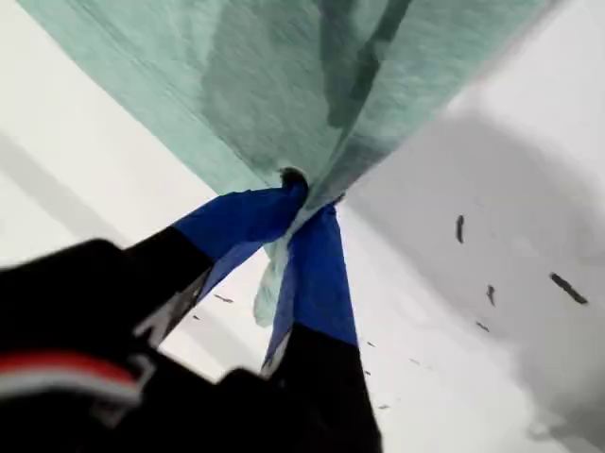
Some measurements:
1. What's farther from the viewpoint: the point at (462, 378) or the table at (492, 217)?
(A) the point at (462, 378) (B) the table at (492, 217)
A
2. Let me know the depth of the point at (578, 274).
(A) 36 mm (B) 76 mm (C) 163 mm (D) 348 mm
C
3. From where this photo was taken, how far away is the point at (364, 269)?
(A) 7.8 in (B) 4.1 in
A
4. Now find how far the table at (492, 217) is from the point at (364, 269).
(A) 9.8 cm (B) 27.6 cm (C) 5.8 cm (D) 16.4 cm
C
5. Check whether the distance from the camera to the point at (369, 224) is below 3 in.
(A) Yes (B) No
B
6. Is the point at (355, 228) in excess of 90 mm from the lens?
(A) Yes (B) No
A
